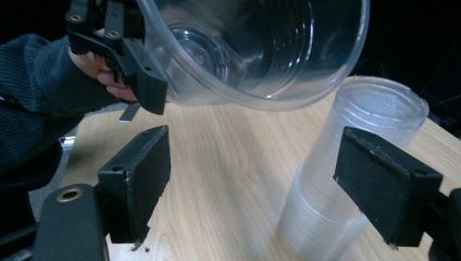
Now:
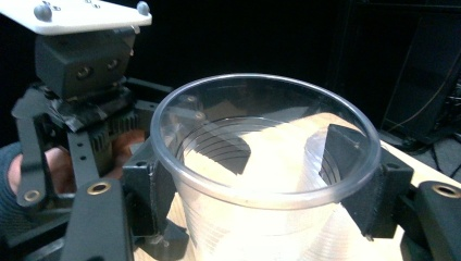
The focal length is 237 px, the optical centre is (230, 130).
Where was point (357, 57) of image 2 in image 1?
[412, 19]
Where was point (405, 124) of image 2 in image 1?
[448, 102]
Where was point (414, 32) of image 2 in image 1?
out of view
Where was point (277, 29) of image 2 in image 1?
out of view
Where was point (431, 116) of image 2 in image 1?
out of view
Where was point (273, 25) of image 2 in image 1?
out of view
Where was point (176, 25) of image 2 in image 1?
out of view
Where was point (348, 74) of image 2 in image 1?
[396, 39]
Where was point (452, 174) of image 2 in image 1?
out of view
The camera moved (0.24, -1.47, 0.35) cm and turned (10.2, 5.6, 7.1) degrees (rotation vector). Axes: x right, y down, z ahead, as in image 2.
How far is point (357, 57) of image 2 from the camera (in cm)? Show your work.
Same point in image 1: (412, 19)
Lens distortion: small
Corrected for the turn = (412, 19) rotated by (-10.2, -5.6, -7.1) degrees = (357, 55)
Shift in y = 55 − 57 = -2 px, too small to triangulate
Estimated depth ≈ 127.3 cm
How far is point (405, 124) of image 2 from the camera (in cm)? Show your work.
Same point in image 1: (448, 102)
Lens distortion: small
Corrected for the turn = (448, 102) rotated by (-10.2, -5.6, -7.1) degrees = (404, 122)
Shift in y = 122 − 124 = -2 px, too small to triangulate
Estimated depth ≈ 132.8 cm
